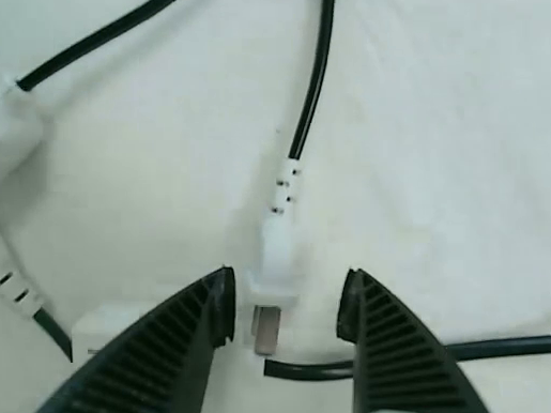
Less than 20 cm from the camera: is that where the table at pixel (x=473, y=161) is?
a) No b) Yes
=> b
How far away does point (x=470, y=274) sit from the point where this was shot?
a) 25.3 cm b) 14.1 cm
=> b
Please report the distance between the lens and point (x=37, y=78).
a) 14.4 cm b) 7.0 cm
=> a
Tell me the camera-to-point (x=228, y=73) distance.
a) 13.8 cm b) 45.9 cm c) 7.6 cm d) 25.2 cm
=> a
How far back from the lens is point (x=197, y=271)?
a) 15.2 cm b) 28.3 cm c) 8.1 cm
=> a
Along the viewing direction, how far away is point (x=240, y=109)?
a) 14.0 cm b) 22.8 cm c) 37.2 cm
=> a
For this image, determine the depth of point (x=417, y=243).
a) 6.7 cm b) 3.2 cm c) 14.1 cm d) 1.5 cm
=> c
